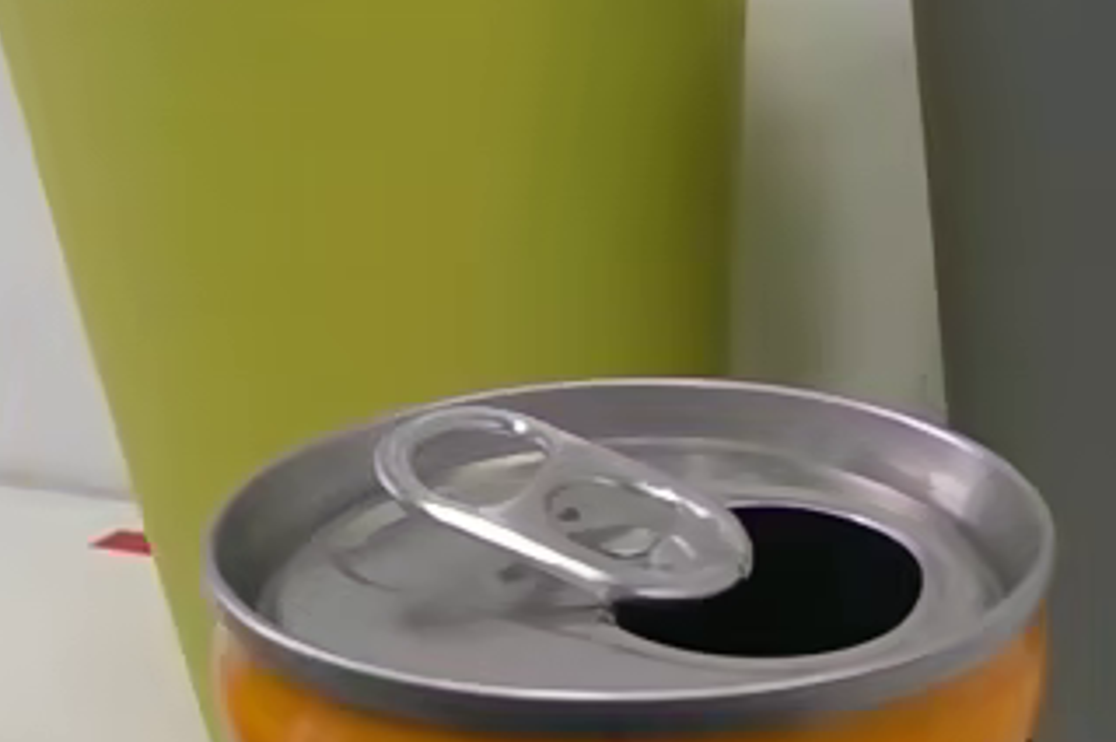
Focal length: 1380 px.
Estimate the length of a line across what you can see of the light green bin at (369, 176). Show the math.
True span ≈ 17.3 cm
Edge pixels: (89, 335), (739, 127)
Span in the image = √((739 − 89)² + (335 − 127)²) = 682 px
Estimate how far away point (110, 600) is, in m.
0.518
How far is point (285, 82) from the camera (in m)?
0.284
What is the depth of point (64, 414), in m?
0.625
